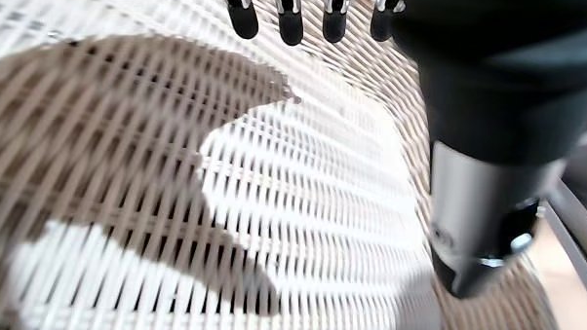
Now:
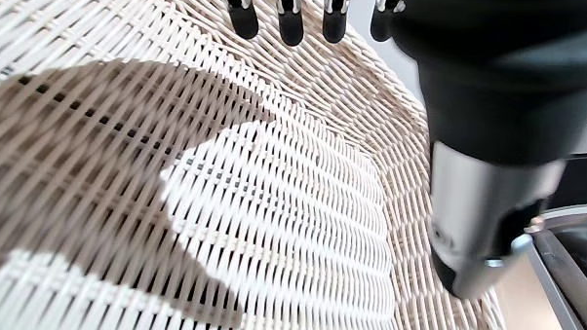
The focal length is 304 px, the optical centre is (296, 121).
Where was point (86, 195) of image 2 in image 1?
[155, 149]
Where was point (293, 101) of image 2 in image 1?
[310, 54]
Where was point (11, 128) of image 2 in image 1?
[74, 90]
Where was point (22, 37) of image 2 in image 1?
[59, 0]
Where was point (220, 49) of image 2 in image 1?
hidden
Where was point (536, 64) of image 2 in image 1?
on the gripper
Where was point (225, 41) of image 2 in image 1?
out of view
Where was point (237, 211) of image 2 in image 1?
[282, 159]
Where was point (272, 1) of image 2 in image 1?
out of view
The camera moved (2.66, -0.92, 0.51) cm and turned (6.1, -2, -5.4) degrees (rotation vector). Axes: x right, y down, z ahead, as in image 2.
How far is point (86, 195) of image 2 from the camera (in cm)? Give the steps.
In image 1: (155, 149)
Lens distortion: small
With the camera's turn undone = (155, 149) rotated by (-6.1, 2, 5.4) degrees = (162, 168)
Shift in x = 162 - 86 = 76 px
Pixels from centre = 162 - 296 = -134 px
Depth = (focal length * move right - pixels from centre * move ahead) / shift = (304 * 2.66 - (-134) * 0.51) / 76 = (808.64 - (-68.34)) / 76 = 876.98 / 76 = 11.5 cm
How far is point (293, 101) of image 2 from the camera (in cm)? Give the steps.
In image 1: (310, 54)
Lens distortion: small
With the camera's turn undone = (310, 54) rotated by (-6.1, 2, 5.4) degrees = (325, 89)
Shift in x = 325 - 293 = 32 px
Pixels from centre = 325 - 296 = 29 px
Depth = (focal length * move right - pixels from centre * move ahead) / shift = (304 * 2.66 - 29 * 0.51) / 32 = (808.64 - 14.79) / 32 = 793.85 / 32 = 24.8 cm
